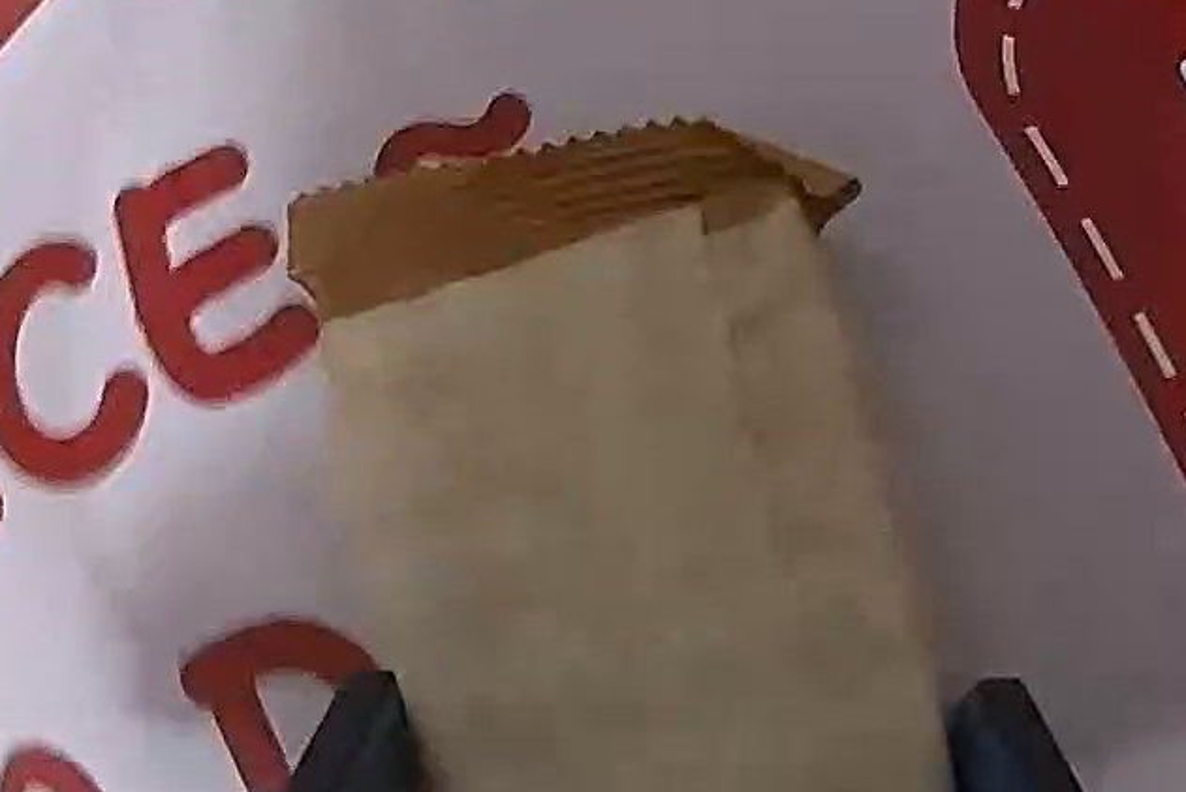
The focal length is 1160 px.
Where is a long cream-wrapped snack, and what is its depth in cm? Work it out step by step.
Location: (619, 516)
Edge pixels: (427, 749), (925, 643)
Apparent size = √((925 − 427)² + (749 − 643)²) = 509 px
Physical size ≈ 5.2 cm
Depth = focal length × physical size ÷ apparent size = 1160 × 5.2 ÷ 509 = 11.9 cm
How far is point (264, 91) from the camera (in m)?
0.137
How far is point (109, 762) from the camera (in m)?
0.124
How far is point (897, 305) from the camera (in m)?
0.133
